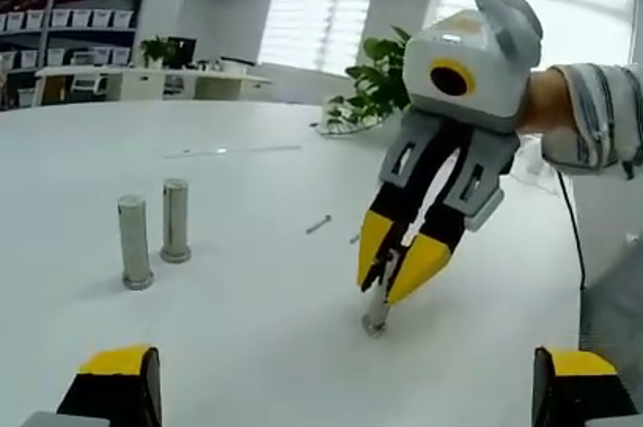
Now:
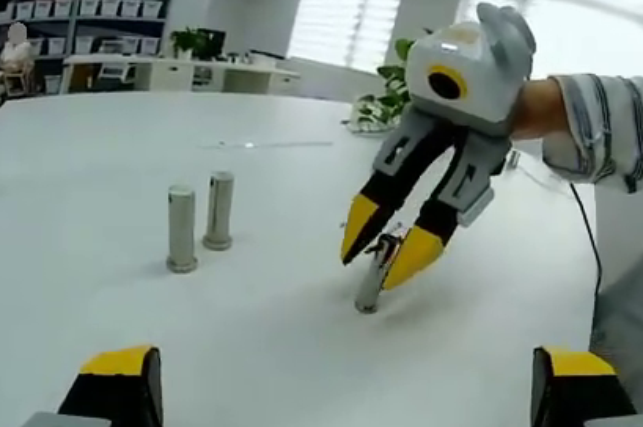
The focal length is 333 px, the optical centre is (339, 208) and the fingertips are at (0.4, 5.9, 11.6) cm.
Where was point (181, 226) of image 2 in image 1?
[134, 240]
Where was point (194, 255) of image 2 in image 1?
[149, 269]
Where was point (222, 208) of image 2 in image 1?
[177, 218]
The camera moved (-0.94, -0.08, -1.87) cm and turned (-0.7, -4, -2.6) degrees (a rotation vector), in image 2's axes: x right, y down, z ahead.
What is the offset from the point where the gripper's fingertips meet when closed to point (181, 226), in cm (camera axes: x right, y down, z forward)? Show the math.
Match in image 1: (134, 240)
Lens distortion: too large to triangulate
Depth ~ 22.0 cm
Right of the camera ~ -11.4 cm
Down from the camera ~ 1.4 cm
Offset = (right, down, depth) - fingertips = (-11.4, 1.4, 22.0) - (0.4, 5.9, 11.6) = (-11.8, -4.5, 10.4) cm
Between the fingers? no
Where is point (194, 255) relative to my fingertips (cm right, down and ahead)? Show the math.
Match in image 1: (149, 269)
Lens distortion: too large to triangulate
Depth ~ 23.9 cm
Right of the camera ~ -11.3 cm
Down from the camera ~ 3.7 cm
Offset = (right, down, depth) - fingertips = (-11.3, 3.7, 23.9) - (0.4, 5.9, 11.6) = (-11.7, -2.2, 12.3) cm
Between the fingers? no
